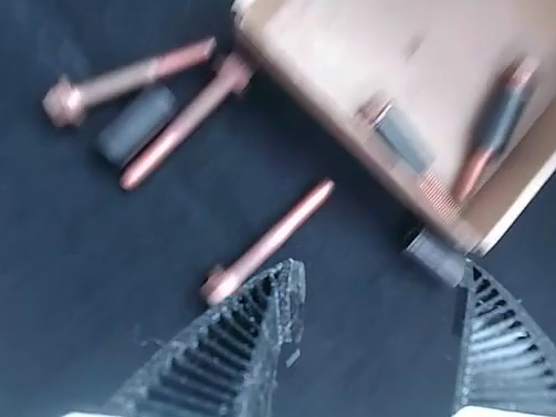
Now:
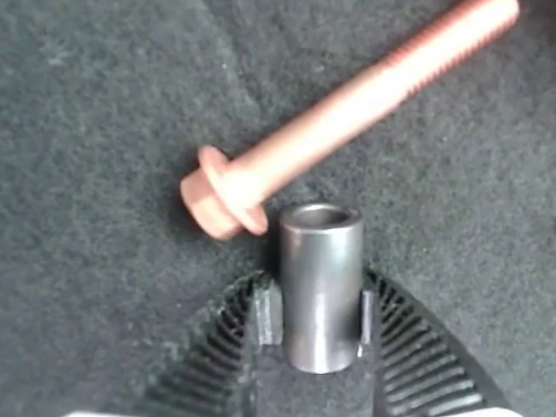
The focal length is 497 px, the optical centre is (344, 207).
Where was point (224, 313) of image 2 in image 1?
on the gripper
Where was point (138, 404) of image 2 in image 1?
on the gripper
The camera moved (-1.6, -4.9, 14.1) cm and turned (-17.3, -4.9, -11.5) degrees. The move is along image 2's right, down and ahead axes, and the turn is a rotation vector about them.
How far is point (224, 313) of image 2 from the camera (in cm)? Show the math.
Match in image 1: it moves with the camera, so can't triangulate
Depth ≈ 10.8 cm
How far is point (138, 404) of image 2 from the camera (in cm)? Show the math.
Match in image 1: it moves with the camera, so can't triangulate
Depth ≈ 8.2 cm
